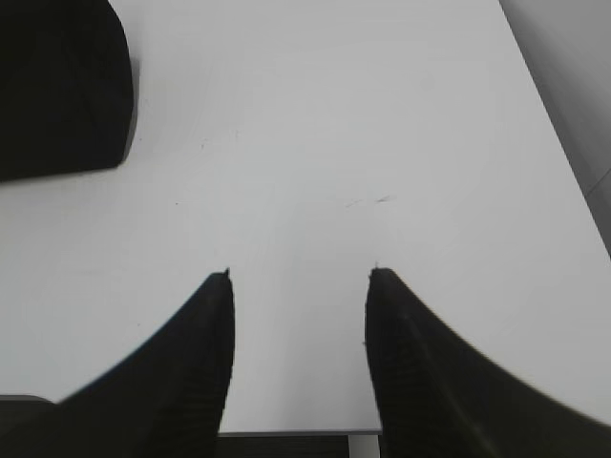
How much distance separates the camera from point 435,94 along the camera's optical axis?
0.464 metres

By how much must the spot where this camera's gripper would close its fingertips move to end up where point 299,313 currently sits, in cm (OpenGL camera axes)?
(-0.5, -4.8, -21.8)

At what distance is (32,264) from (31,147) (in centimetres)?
9.2

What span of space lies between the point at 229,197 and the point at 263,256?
63 millimetres

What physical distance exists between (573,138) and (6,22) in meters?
0.518

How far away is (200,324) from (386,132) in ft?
1.220

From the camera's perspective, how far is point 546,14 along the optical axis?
0.525 m

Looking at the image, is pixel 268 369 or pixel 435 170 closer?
pixel 268 369

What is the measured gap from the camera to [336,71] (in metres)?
0.479

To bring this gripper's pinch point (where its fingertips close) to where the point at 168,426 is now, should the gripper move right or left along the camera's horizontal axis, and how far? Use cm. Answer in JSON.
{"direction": "left", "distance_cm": 1.7}

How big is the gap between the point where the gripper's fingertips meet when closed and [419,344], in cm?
4.3

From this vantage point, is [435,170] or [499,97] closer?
[435,170]

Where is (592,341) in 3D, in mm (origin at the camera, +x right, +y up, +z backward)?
(203, -93, -337)

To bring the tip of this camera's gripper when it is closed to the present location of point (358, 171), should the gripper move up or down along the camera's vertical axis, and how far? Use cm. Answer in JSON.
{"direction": "up", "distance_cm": 6.1}

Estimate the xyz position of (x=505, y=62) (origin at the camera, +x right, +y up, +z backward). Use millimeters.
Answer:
(206, 155, -492)

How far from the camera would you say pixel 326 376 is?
12.45 inches

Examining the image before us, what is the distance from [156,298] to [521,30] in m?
0.506

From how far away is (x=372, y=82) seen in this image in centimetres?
47.1

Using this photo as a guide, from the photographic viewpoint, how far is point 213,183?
0.398 m

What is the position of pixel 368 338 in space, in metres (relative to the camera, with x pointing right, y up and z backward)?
(0.016, -0.032, -0.119)

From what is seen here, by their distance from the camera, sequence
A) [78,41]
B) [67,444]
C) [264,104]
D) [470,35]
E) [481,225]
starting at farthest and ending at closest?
[470,35] → [264,104] → [481,225] → [78,41] → [67,444]

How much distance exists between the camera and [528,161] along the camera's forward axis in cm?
42.3

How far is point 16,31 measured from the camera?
1.030 feet

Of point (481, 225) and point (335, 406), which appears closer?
point (335, 406)

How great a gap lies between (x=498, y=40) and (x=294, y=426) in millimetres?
441

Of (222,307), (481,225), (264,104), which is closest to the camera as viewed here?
(222,307)

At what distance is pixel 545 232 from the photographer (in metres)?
0.384
